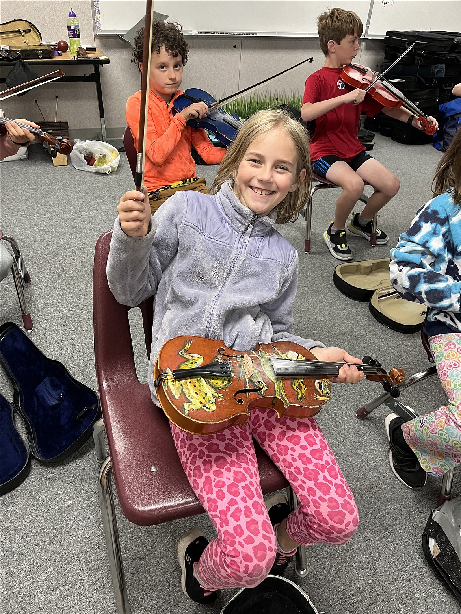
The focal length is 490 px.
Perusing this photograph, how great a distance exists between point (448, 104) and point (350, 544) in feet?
12.9

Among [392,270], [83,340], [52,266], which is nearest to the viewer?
[392,270]

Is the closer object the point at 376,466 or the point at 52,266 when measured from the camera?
the point at 376,466

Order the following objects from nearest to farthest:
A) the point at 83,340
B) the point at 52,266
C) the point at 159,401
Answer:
1. the point at 159,401
2. the point at 83,340
3. the point at 52,266

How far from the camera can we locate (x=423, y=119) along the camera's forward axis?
239cm

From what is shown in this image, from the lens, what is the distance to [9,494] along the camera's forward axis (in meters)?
1.32

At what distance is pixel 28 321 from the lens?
6.13 ft

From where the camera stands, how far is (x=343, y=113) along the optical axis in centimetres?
242

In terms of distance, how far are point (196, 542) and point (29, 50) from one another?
10.6ft

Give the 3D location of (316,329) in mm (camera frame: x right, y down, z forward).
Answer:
(356, 95, 2037)

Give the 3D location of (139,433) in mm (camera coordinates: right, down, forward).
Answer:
(-186, 259, 1001)

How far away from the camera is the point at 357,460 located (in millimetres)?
1499

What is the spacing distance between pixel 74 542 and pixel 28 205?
216 cm

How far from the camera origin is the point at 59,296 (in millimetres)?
2102

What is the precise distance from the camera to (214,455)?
93 centimetres

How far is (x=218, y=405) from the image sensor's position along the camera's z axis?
2.87ft

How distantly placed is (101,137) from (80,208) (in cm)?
132

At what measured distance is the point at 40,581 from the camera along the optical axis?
1.14 m

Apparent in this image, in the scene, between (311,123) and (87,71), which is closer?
(311,123)

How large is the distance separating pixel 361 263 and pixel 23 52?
257cm

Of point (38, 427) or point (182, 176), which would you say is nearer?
point (38, 427)

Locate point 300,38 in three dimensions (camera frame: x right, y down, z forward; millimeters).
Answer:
(582, -2251, 4102)

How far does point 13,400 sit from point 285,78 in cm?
378
